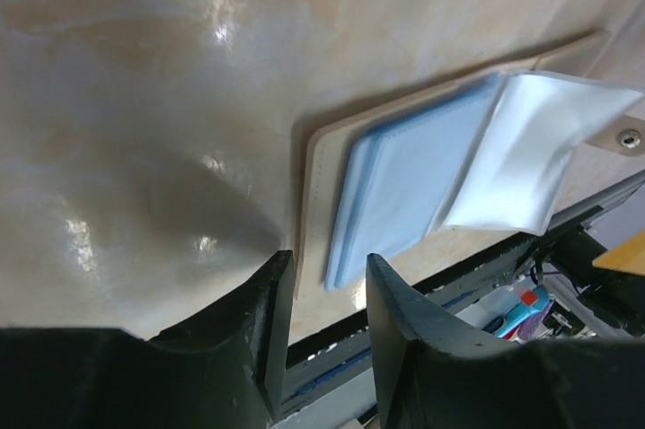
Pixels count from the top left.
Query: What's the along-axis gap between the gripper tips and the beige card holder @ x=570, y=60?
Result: 8.0 cm.
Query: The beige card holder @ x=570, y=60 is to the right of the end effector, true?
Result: Yes.
